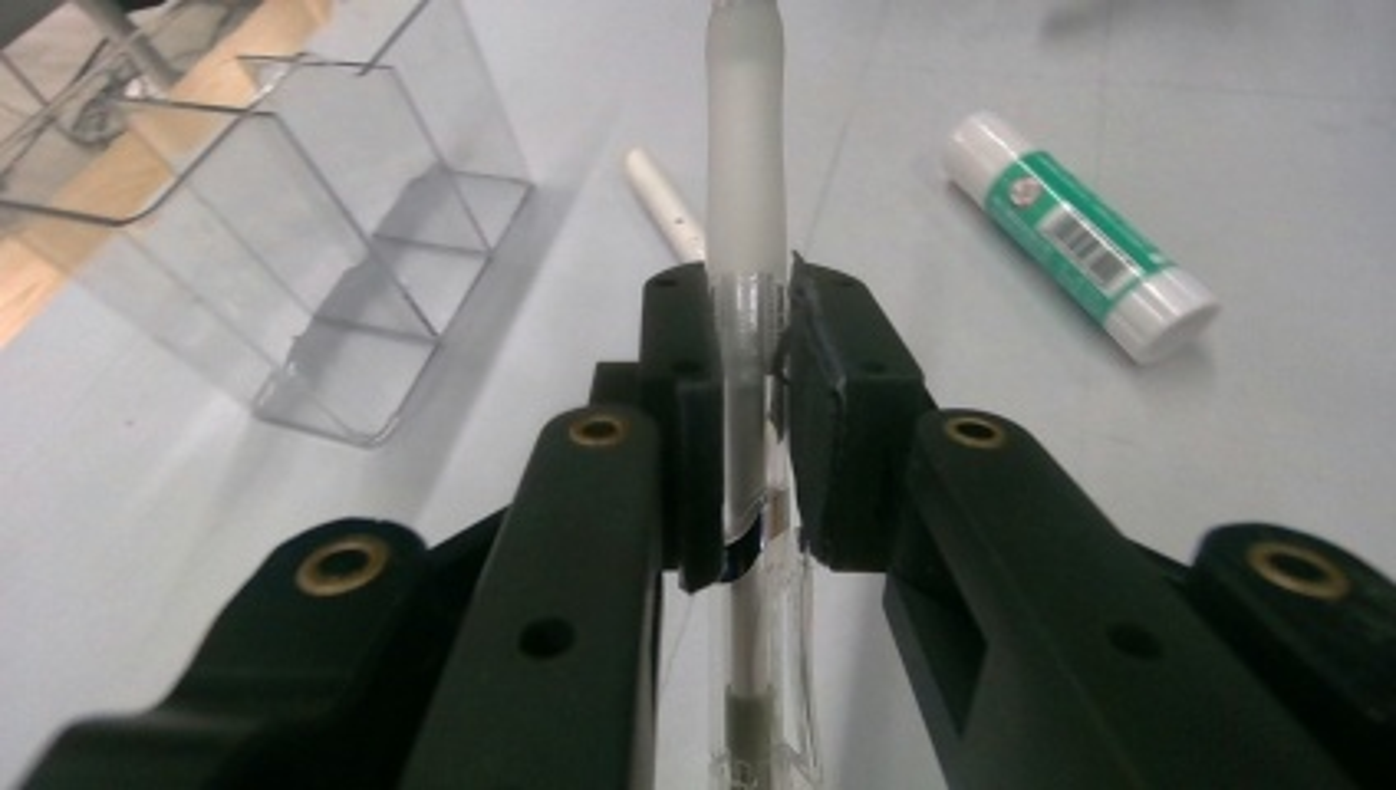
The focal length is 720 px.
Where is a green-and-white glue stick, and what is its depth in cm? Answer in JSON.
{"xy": [1147, 301], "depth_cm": 19.1}
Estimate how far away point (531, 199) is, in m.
0.282
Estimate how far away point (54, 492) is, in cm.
24.0
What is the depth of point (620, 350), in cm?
23.5
